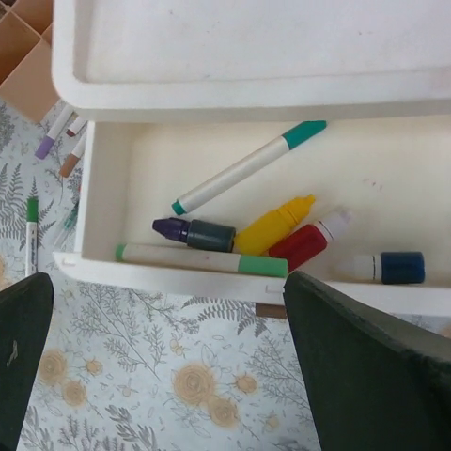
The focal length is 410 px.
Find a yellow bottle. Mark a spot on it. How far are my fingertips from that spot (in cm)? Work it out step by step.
Where the fingertips would meet: at (167, 280), depth ≈ 14.9 cm
Yellow bottle: at (276, 225), depth ≈ 27.1 cm
Ahead = object depth - fingertip depth = 27.1 - 14.9 = 12.2 cm
Right of the fingertips ≈ 7.2 cm
Down from the fingertips ≈ -2.1 cm
Straight-line distance = √(ahead² + right² + down²) = √(12.2² + 7.2² + (-2.1)²) = 14.3 cm
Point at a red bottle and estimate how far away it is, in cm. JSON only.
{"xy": [303, 242], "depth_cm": 26.5}
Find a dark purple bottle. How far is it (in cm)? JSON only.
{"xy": [196, 232], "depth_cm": 28.3}
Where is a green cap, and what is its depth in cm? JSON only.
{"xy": [306, 132], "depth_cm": 28.1}
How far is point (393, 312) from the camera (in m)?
0.205
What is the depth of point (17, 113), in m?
0.545
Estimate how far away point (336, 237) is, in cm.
26.7
